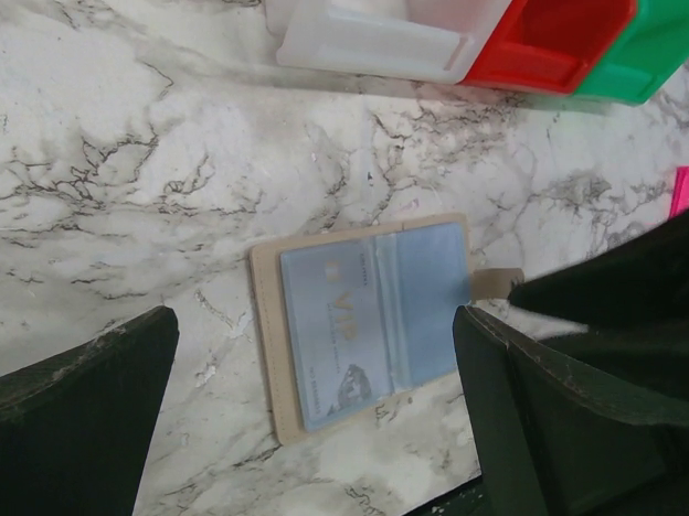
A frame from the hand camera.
- the red bin at (561, 24) vs the white bin at (415, 41) nearest fingers: the white bin
- the silvery grey credit card at (330, 276) vs the green bin at (665, 31) nearest fingers: the silvery grey credit card
